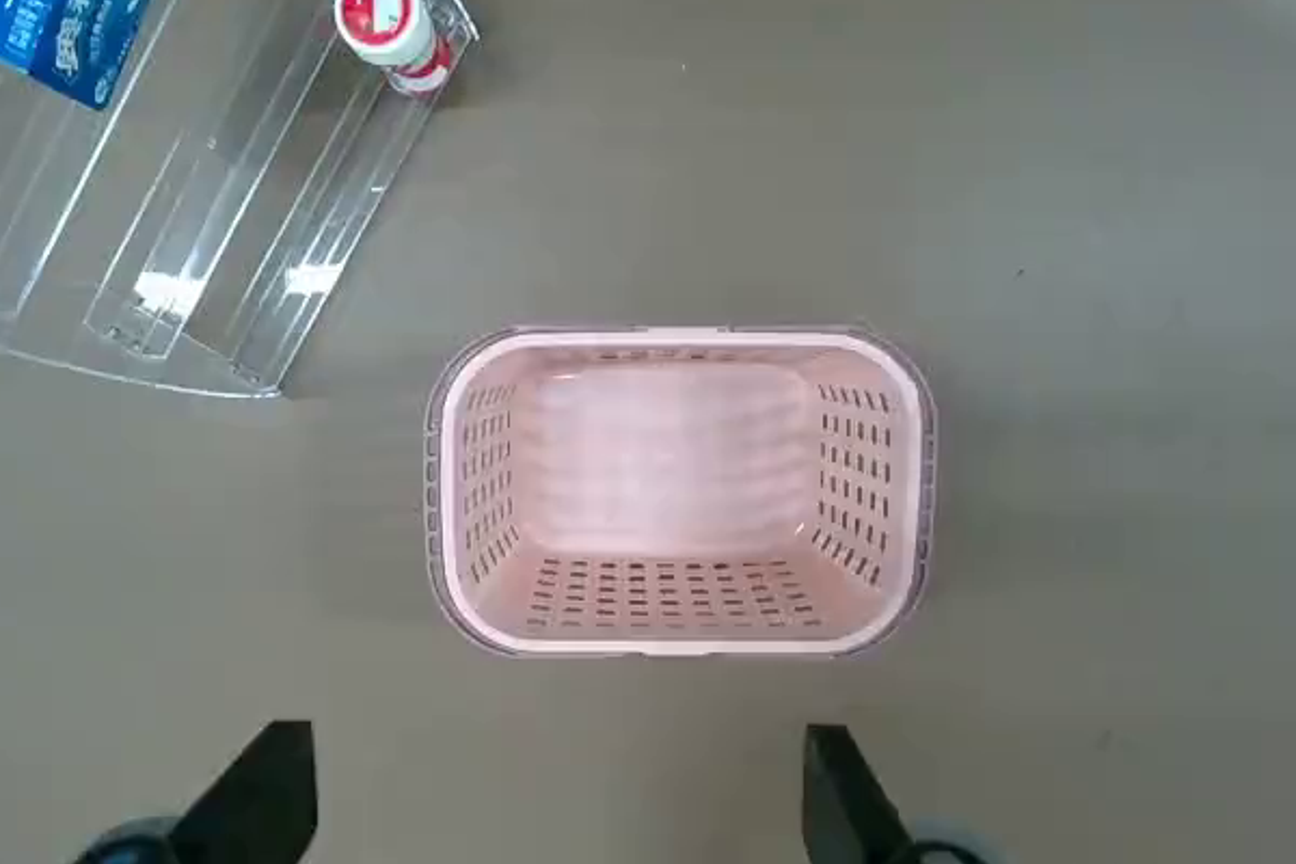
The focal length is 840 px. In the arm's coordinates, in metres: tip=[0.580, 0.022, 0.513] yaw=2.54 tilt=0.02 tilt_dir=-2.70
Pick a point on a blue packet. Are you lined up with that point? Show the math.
Blue packet: at (55, 5)
Where the gripper would land: (604, 456)
Gap right in the picture ≈ -0.246 m
Gap up in the picture ≈ 0.235 m
Picture right, in the arm's axes = (cos(yaw), sin(yaw)) = (cos(2.54), sin(2.54)) = (-0.824, 0.566)
Picture up, in the arm's axes = (-sin(yaw), cos(yaw)) = (-0.566, -0.824)
Move = gap right · picture right + gap up · picture up = -0.246 · (-0.824, 0.566) + 0.235 · (-0.566, -0.824) = (0.070, -0.333) m
New position = tip + move = (0.580, 0.022) + (0.070, -0.333) = (0.650, -0.311) m
Distance to move = √(0.070² + (-0.333)²) = 0.340 m
Lined up (within 0.02 m)? 0.340 ≥ 0.02, so no
